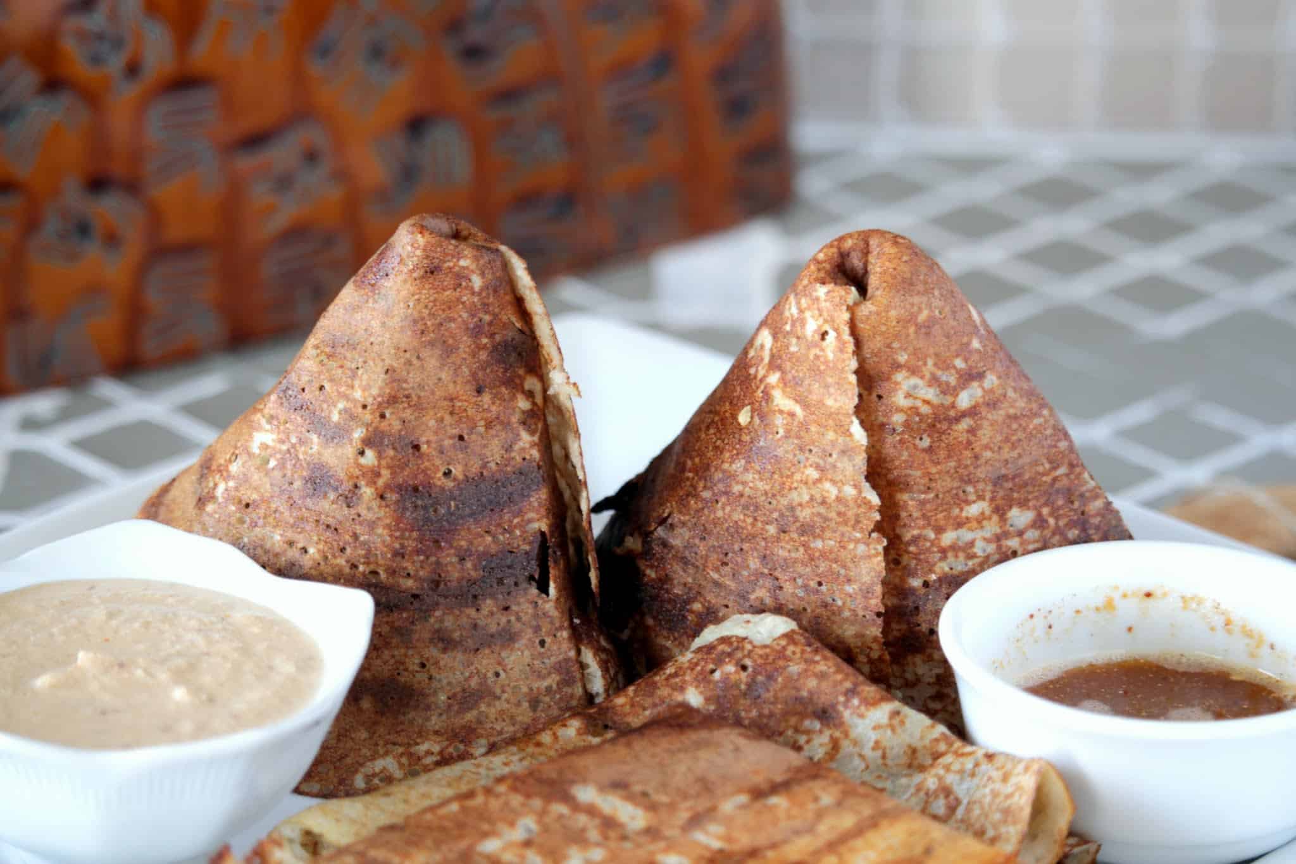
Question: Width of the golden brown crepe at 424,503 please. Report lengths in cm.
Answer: 13.0

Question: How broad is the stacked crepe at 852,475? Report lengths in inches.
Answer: 4.7

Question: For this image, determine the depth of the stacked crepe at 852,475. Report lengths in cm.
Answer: 59.4

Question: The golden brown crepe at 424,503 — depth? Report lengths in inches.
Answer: 23.2

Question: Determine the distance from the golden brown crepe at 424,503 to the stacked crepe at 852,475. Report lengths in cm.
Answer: 10.4

